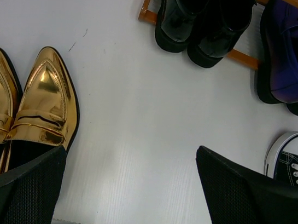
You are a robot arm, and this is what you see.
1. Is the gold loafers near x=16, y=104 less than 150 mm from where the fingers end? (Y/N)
N
